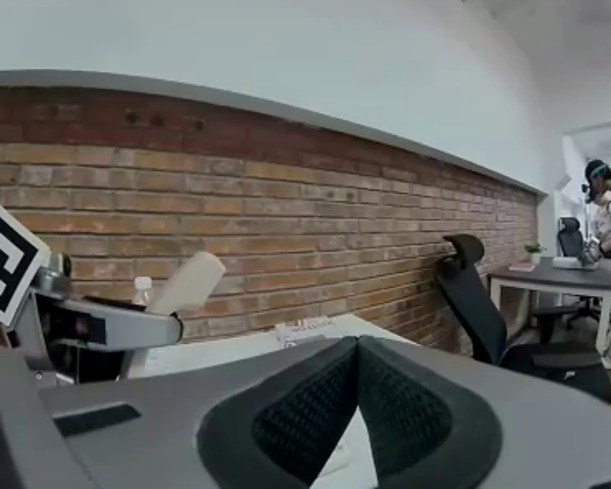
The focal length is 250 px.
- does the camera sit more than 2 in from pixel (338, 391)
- Yes.
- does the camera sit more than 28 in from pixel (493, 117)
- Yes.
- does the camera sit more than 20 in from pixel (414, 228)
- Yes.
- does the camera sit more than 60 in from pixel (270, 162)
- No.
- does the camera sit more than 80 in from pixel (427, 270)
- No.
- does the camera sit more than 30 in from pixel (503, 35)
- Yes.
